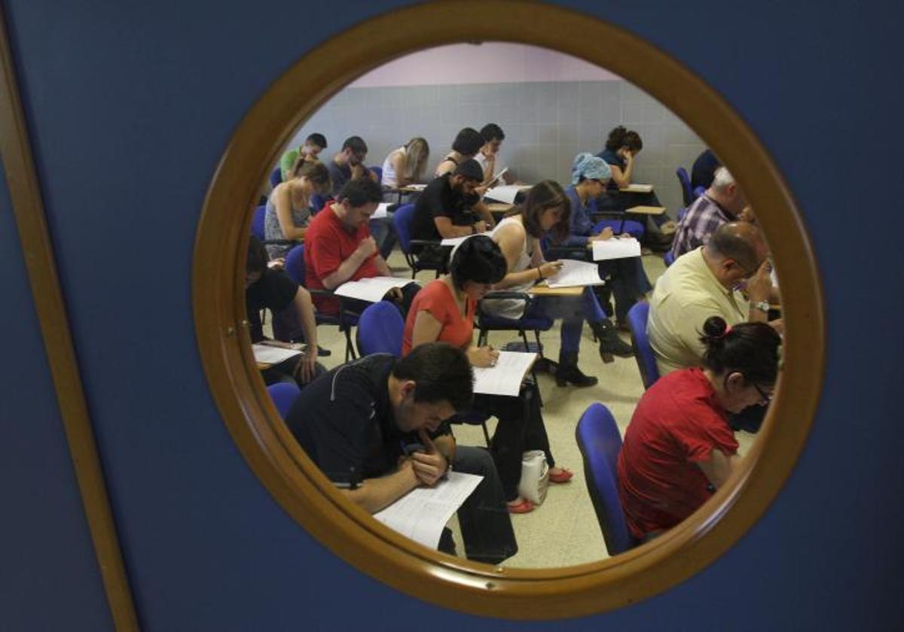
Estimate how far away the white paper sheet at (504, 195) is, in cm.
597.7
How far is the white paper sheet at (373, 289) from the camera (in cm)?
358.8
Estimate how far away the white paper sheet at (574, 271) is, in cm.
368.4
